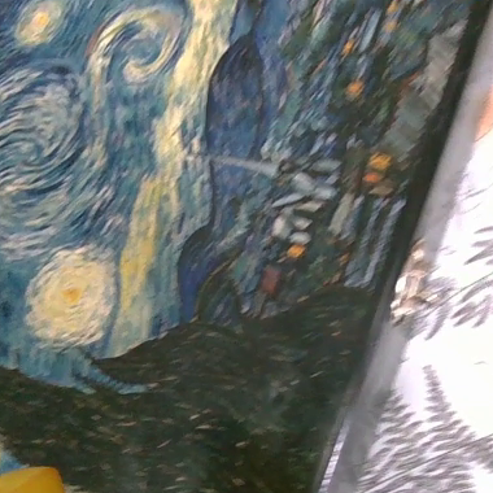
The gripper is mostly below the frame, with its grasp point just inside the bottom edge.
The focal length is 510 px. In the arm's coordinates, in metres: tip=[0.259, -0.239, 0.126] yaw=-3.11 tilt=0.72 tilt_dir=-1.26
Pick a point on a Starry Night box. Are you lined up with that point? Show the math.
Starry Night box: at (165, 230)
Going straight down, the gripper lands at: (344, 473)
Error right in the picture ~ -0.050 m
Error up in the picture ~ 0.068 m
Picture right, in the arm's axes = (cos(yaw), sin(yaw)) = (cos(-3.11), sin(-3.11)) = (-1.000, -0.032)
Picture up, in the arm's axes = (-sin(yaw), cos(yaw)) = (0.032, -1.000)
Move = error right * picture right + error up * picture up = -0.050 * (-1.000, -0.032) + 0.068 * (0.032, -1.000) = (0.052, -0.066) m
Target = tip + move = (0.259, -0.239) + (0.052, -0.066) = (0.311, -0.305) m
Distance to move = sqrt(0.052**2 + (-0.066)**2) = 0.084 m
Lined up (within 0.02 m)? 0.084 >= 0.02, so no
